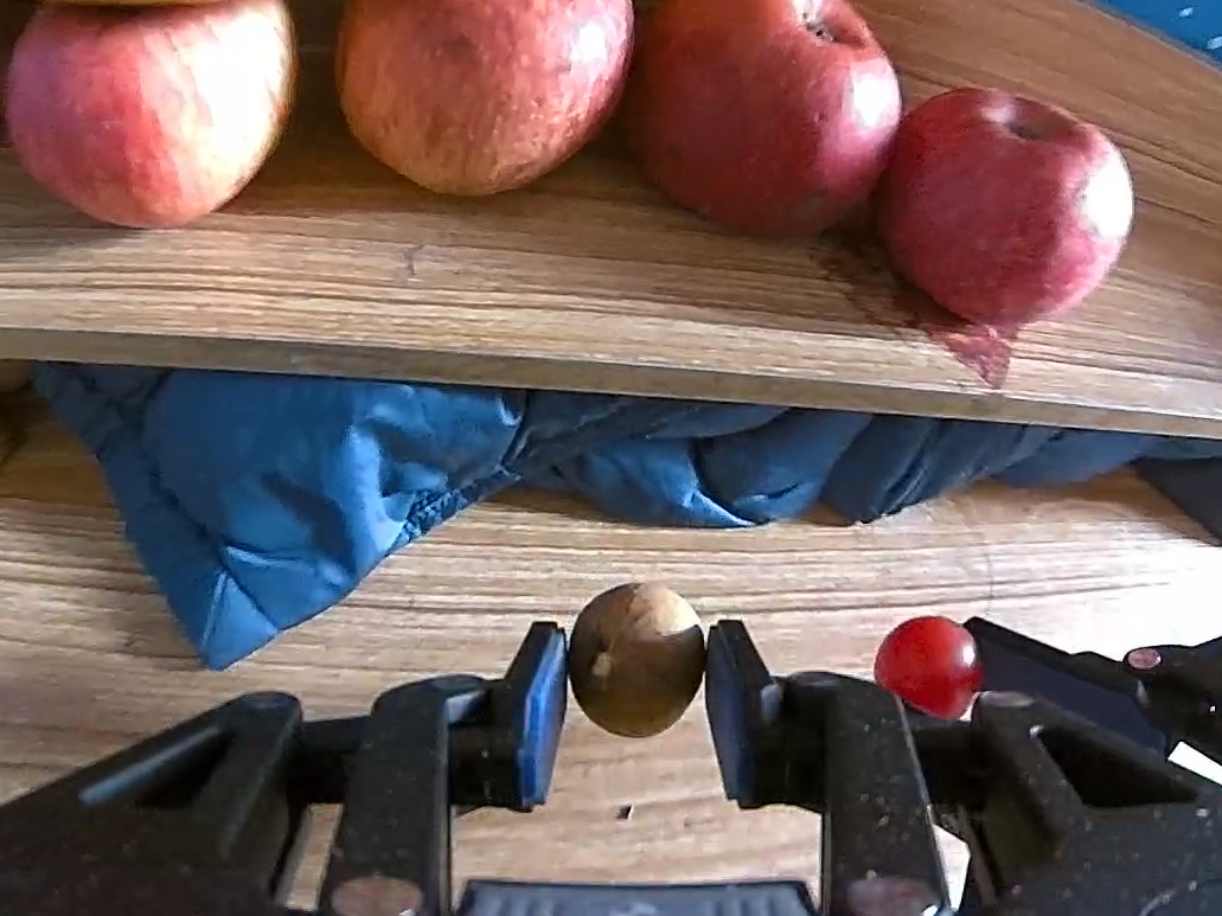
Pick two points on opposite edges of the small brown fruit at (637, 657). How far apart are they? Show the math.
Physical size ≈ 2.7 cm
Edges: (637, 583), (637, 736)
Size in pixels = 736 − 583 = 153 px
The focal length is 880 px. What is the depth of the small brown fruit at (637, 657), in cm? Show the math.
Distance = focal length × physical size / size in pixels = 880 × 2.7 / 153 = 15.5 cm
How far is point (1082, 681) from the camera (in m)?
0.16
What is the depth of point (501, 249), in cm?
19.7
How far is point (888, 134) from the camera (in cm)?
19.6
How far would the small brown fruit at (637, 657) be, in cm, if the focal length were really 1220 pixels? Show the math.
Distance = focal length × physical size / size in pixels = 1220 × 2.7 / 153 = 21.5 cm
